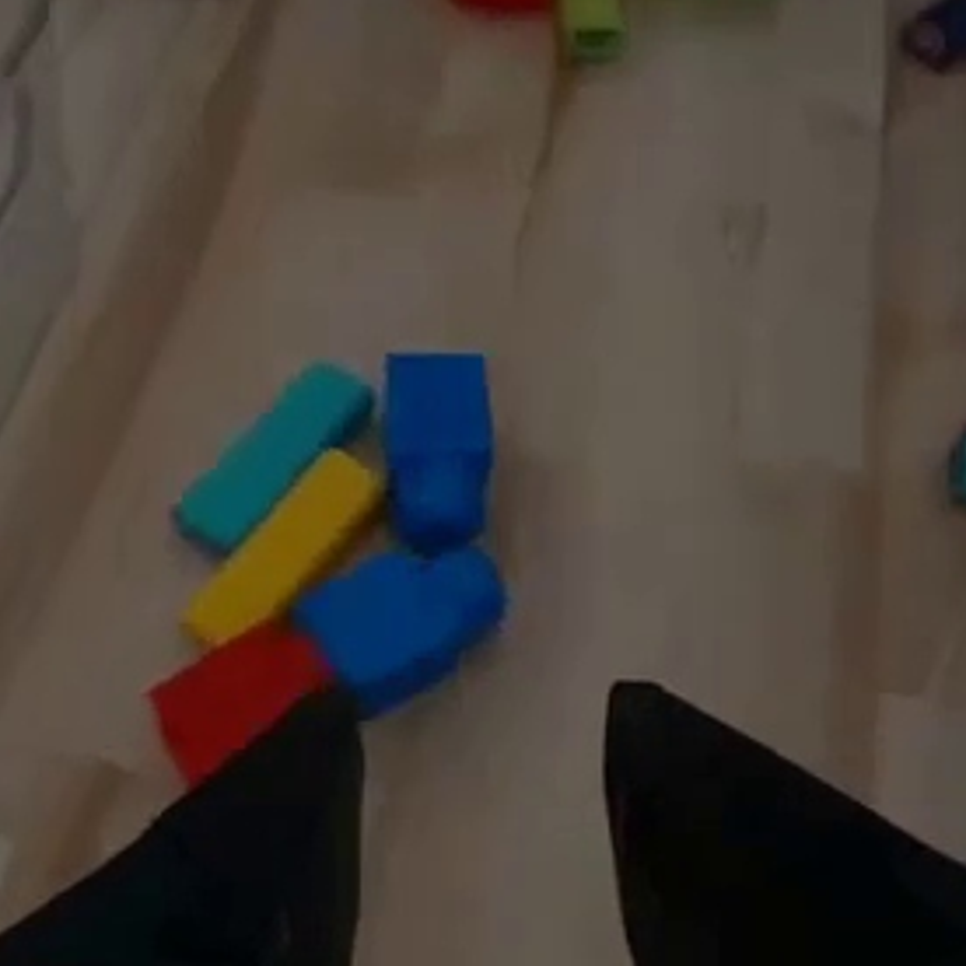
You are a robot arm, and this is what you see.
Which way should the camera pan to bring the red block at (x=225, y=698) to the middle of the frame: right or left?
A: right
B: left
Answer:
B
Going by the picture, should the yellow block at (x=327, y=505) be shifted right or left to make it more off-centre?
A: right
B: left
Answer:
B
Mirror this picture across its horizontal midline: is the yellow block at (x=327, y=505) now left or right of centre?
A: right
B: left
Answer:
B
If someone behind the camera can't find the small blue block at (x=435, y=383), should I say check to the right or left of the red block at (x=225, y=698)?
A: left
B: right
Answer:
B
